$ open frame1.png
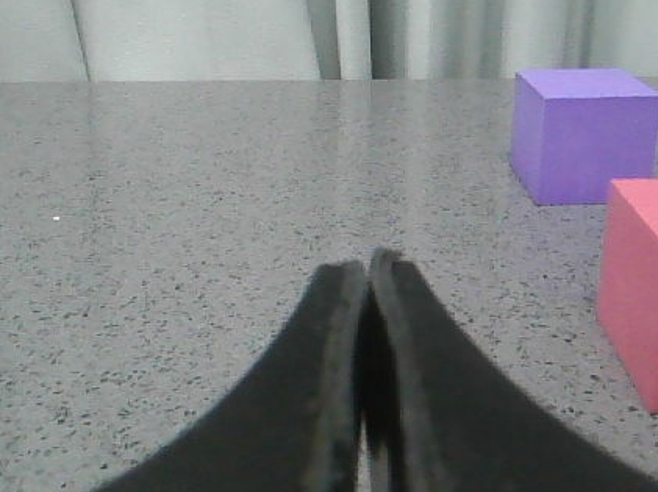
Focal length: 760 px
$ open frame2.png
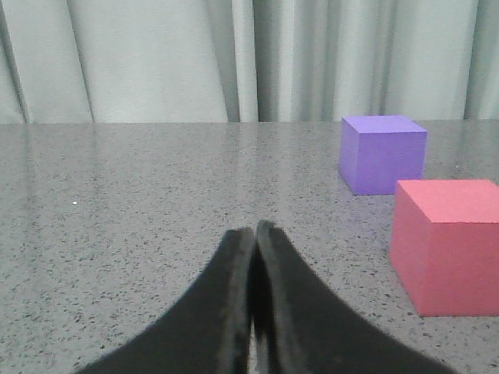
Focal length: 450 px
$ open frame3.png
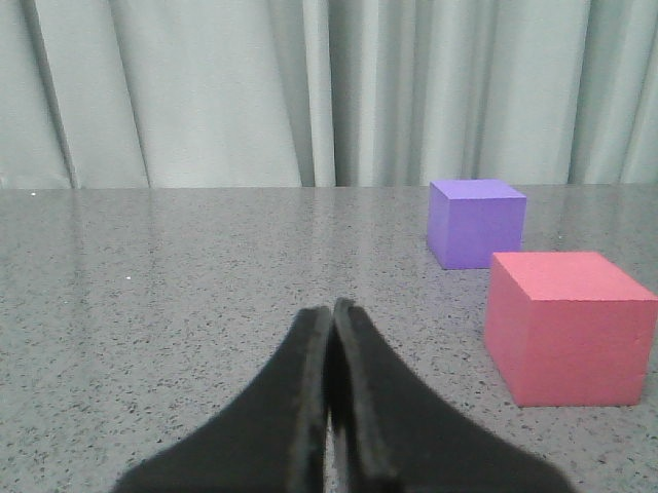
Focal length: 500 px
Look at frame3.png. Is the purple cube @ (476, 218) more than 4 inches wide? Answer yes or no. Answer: no
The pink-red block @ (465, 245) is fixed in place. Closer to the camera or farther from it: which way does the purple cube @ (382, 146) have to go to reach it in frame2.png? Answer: closer
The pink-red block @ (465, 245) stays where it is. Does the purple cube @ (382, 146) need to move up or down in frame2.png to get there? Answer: down
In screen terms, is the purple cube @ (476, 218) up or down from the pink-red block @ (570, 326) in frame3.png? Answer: up
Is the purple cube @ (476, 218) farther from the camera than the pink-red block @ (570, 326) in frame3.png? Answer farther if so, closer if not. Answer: farther
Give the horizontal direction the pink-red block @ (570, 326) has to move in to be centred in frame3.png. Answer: left
